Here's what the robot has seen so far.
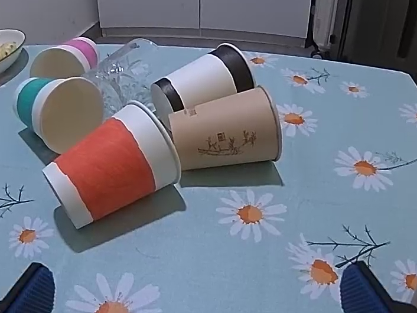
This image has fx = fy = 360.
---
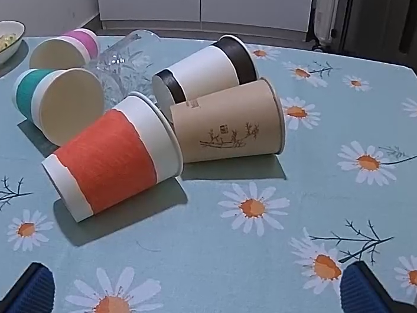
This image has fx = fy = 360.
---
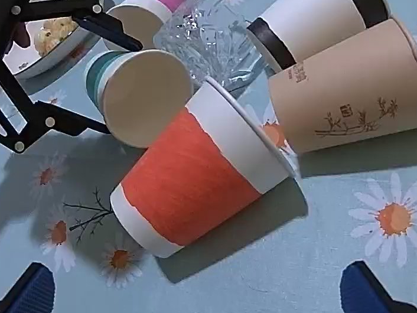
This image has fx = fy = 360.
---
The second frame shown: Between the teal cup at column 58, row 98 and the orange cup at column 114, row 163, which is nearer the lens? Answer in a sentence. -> The orange cup is closer.
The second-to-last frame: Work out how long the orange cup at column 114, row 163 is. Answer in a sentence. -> I make the orange cup at column 114, row 163 about 93 millimetres.
